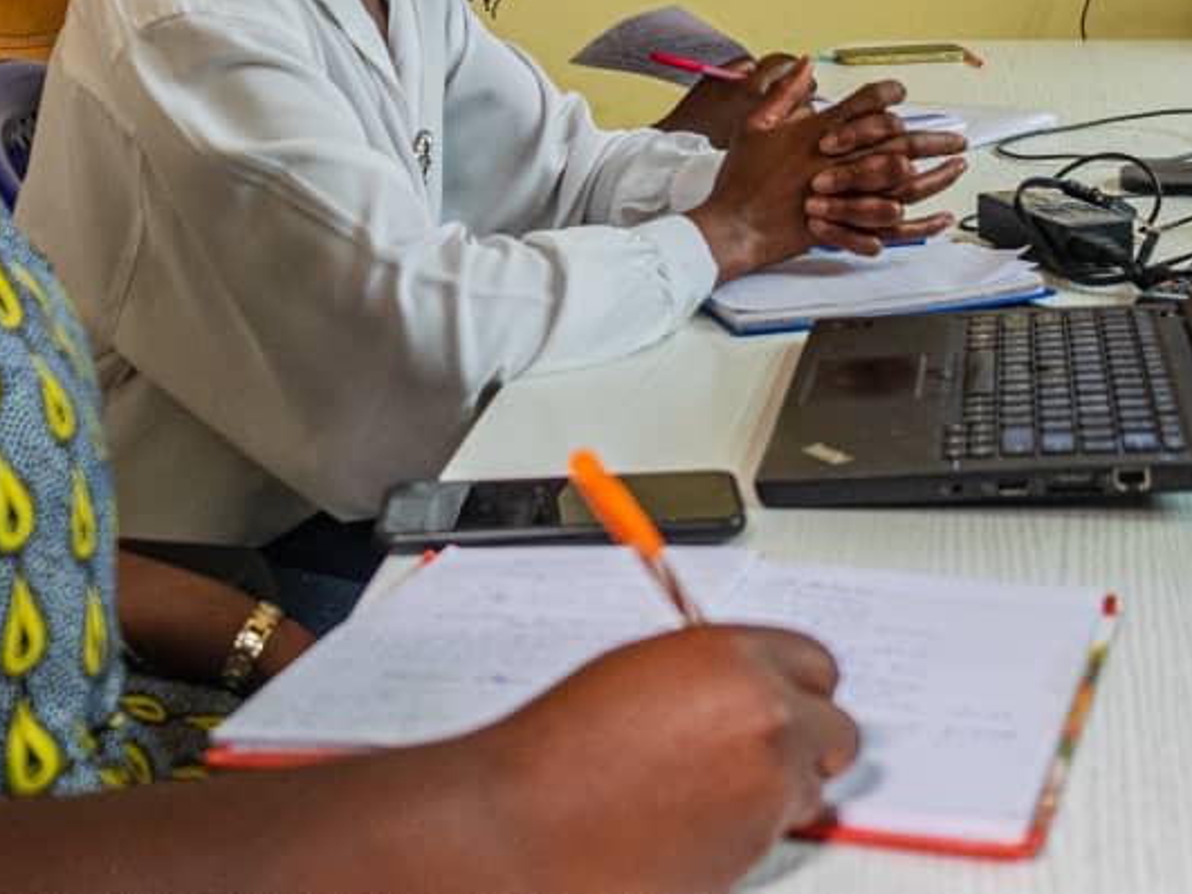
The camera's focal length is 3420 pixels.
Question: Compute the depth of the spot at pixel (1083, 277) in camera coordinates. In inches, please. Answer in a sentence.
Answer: The distance from the camera to the spot at pixel (1083, 277) is 73.7 in.

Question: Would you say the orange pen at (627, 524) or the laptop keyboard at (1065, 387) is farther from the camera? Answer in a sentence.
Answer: Of the orange pen at (627, 524) and the laptop keyboard at (1065, 387), the camera is farther from the laptop keyboard.

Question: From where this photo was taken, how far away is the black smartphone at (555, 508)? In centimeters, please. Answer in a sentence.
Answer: From the lens, the black smartphone at (555, 508) is about 144.8 cm away.

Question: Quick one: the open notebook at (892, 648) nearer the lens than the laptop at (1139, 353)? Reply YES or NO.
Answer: YES

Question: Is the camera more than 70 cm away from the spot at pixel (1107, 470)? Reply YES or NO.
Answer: YES

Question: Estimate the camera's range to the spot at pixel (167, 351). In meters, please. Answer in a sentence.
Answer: From where the picture was taken, the spot at pixel (167, 351) is about 1.845 m away.

